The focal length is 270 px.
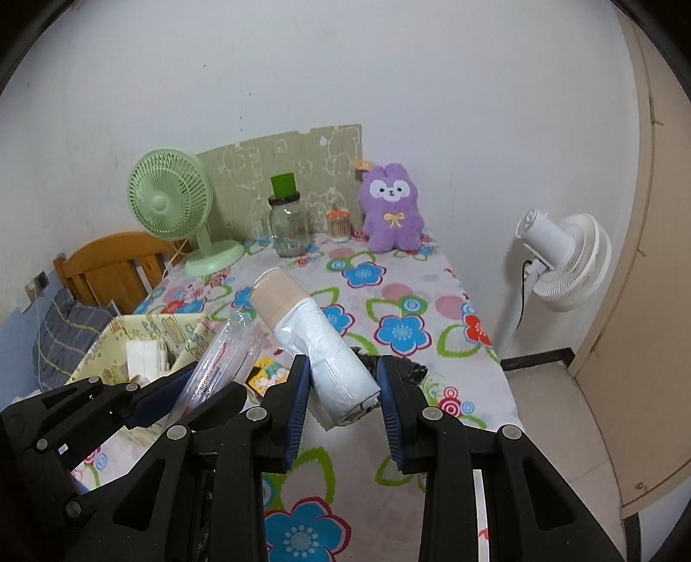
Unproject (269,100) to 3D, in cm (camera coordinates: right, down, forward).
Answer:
(-18.2, -47.9, 50.6)

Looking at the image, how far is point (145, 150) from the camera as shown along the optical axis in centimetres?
54.6

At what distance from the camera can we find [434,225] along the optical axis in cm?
68.5

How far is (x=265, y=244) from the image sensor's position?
68.3cm

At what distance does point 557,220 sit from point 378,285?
692 mm

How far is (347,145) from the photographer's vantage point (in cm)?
57.7

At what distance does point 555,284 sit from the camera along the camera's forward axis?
1.695 feet

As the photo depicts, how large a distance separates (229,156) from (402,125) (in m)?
0.452

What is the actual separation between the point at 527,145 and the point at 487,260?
0.383m

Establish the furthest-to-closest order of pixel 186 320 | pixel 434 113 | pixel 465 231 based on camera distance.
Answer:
1. pixel 465 231
2. pixel 434 113
3. pixel 186 320

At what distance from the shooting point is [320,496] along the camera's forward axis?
19.8 cm

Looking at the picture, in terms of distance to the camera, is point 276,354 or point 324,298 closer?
point 276,354

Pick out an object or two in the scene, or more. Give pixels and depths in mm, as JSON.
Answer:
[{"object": "green fan", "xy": [172, 207], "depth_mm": 442}, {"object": "small jar", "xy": [338, 225], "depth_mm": 616}, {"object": "table", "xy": [388, 311], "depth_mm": 411}, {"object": "roll", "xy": [315, 341], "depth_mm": 120}, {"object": "white fan", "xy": [561, 263], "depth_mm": 504}, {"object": "crumpled black bag", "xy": [408, 368], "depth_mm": 274}]

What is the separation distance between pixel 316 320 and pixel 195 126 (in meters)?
0.729

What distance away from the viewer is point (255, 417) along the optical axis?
0.075 meters

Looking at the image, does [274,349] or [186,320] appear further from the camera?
[274,349]

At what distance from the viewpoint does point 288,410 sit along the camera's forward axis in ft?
0.263

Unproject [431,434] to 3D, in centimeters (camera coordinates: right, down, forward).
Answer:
(2.7, 4.2, 7.0)
